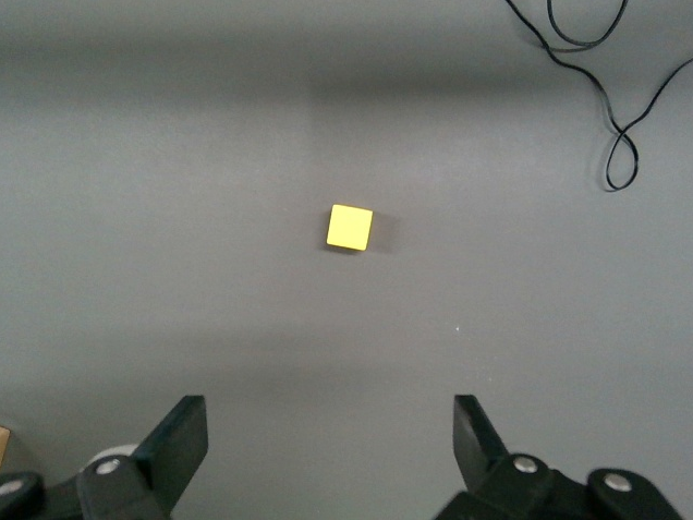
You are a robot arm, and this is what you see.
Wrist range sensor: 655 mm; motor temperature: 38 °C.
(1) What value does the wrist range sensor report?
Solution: 655 mm
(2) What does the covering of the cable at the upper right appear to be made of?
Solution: It appears to be made of flexible black plastic or rubber.
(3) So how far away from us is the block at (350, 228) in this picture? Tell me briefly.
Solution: Depth: 52.4 cm.
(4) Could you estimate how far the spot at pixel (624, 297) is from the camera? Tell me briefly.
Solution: About 56.0 cm from the camera.
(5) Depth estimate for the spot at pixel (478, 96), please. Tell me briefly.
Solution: Around 54.7 cm.
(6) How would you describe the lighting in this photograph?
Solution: The lighting is rather dim and uneven, with soft shadows falling across the grey surface.
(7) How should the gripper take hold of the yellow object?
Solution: Gently, by two opposite sides.
